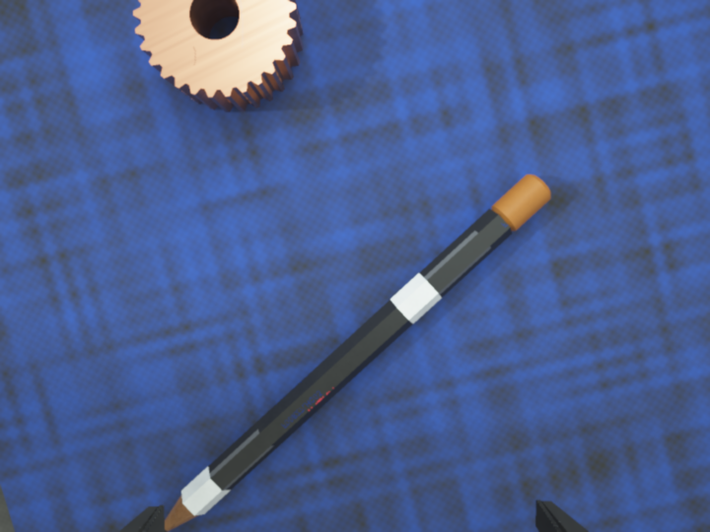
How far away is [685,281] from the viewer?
0.510 feet

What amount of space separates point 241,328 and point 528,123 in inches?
3.81

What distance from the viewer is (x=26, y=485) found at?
161 mm

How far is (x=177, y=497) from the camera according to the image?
161 mm

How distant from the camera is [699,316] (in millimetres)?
156

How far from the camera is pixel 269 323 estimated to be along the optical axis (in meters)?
0.16

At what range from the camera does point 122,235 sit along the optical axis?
15.6 cm

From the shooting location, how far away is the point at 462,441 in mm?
159

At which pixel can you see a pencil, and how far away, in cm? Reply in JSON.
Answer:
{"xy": [360, 349], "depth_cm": 14.9}

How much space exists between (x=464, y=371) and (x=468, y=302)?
1.9 centimetres

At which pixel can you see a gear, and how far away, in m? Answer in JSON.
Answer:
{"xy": [225, 58], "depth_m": 0.135}

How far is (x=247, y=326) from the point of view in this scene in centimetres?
15.7

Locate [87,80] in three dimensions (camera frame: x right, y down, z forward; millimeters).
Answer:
(-73, -50, 153)

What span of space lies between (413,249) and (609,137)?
61 millimetres

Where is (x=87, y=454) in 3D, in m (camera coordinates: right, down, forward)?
(-0.076, 0.054, 0.160)

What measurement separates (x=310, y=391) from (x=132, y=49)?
10.4 centimetres
